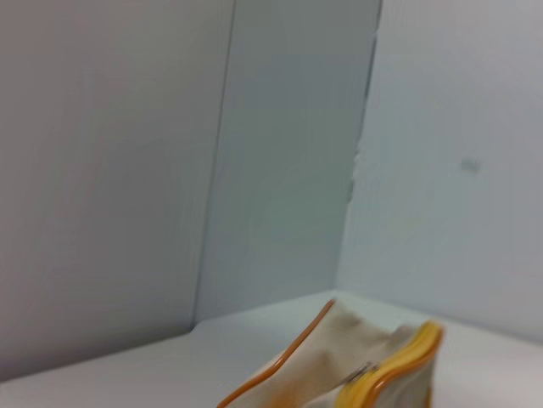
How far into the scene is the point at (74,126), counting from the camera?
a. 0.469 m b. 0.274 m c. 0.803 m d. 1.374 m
a.
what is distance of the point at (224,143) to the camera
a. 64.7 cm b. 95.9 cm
a.
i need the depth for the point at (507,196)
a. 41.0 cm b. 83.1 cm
b.
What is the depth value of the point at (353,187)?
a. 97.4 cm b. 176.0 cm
a.
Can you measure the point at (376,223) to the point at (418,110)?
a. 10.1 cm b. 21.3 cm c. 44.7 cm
b.
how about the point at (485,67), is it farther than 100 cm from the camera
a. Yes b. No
b.
